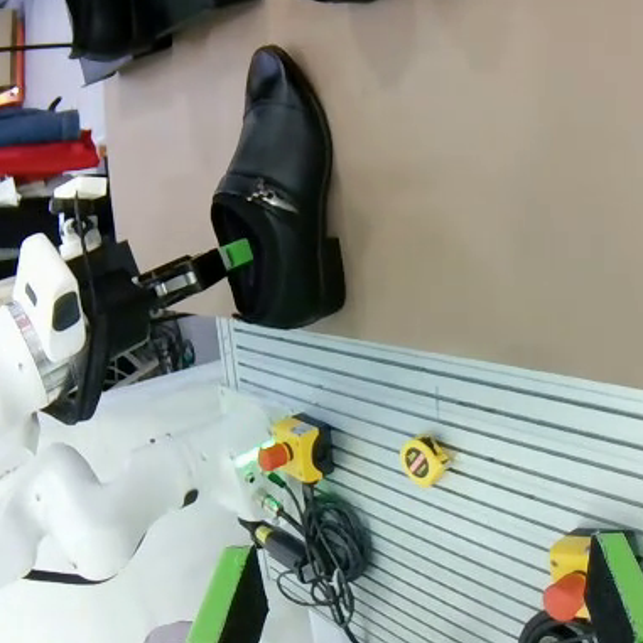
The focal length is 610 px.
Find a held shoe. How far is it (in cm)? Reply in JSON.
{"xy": [282, 191], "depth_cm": 50.1}
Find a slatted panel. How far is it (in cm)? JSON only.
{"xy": [551, 453], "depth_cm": 62.7}
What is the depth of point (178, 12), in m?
0.54
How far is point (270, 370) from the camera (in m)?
0.97
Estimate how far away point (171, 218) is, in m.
0.79
